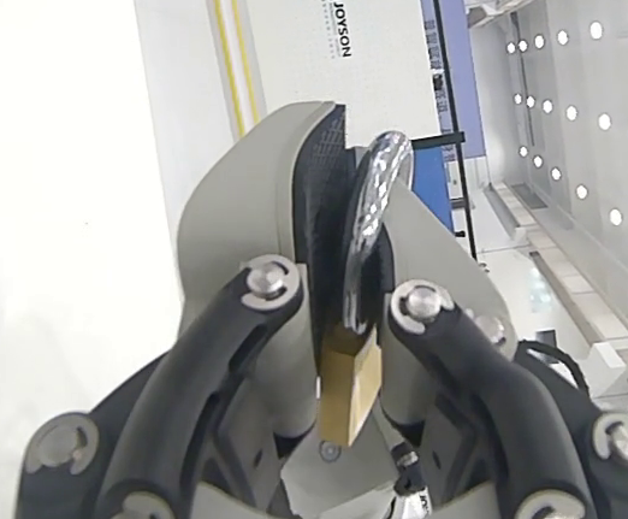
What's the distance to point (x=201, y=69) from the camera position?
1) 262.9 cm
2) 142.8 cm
1) 262.9 cm
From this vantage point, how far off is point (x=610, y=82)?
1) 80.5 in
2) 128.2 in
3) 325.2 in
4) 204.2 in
3) 325.2 in
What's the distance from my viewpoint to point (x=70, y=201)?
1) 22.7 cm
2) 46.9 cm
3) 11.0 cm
2) 46.9 cm
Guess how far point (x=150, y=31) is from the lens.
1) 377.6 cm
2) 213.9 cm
2) 213.9 cm
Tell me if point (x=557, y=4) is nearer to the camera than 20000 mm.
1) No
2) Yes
2) Yes
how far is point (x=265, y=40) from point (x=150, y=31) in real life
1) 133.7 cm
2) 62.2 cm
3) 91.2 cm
3) 91.2 cm
